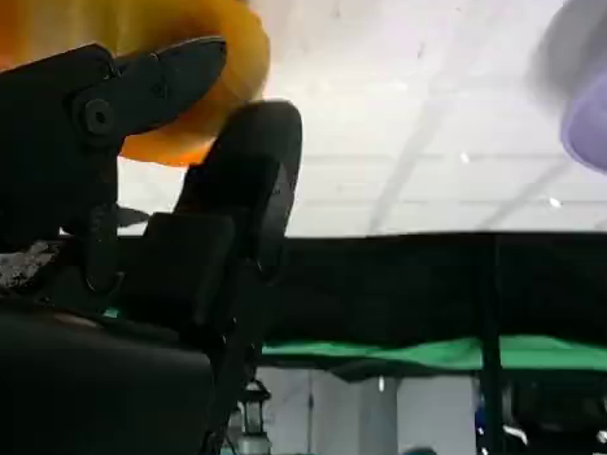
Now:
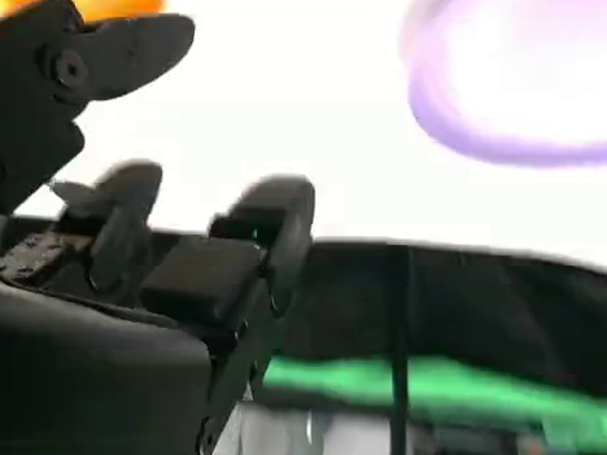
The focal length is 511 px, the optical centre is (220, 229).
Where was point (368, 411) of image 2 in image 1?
[451, 373]
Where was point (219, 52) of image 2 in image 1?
[287, 84]
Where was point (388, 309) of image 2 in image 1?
[472, 283]
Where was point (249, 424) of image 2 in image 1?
[318, 382]
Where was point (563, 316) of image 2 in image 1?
out of view
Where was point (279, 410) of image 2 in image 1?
[355, 381]
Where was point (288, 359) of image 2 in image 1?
[365, 346]
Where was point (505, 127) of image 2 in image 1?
out of view
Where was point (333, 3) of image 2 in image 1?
[458, 13]
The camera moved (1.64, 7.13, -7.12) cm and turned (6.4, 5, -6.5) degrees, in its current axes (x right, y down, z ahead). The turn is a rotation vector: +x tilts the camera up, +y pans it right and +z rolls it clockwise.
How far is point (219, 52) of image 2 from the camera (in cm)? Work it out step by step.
Match in image 1: (287, 84)
Lens distortion: small
Corrected for the turn = (287, 84) rotated by (-6.4, -5, 6.5) degrees = (253, 151)
Disparity in y = 151 − 52 = 99 px
Pixels from centre = 151 − 229 = -78 px
Depth = (focal length × move down − pixels from centre × move ahead) ÷ disparity = (511 × 7.13 − (-78) × (-7.12)) ÷ 99 = (3643.43 − 555.36) ÷ 99 = 3088.07 ÷ 99 = 31.2 cm
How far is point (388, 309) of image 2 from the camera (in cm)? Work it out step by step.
Match in image 1: (472, 283)
Lens distortion: small
Corrected for the turn = (472, 283) rotated by (-6.4, -5, 6.5) degrees = (413, 364)
Disparity in y = 364 − 309 = 55 px
Pixels from centre = 364 − 229 = 135 px
Depth = (focal length × move down − pixels from centre × move ahead) ÷ disparity = (511 × 7.13 − 135 × (-7.12)) ÷ 55 = (3643.43 − (-961.2)) ÷ 55 = 4604.63 ÷ 55 = 83.7 cm
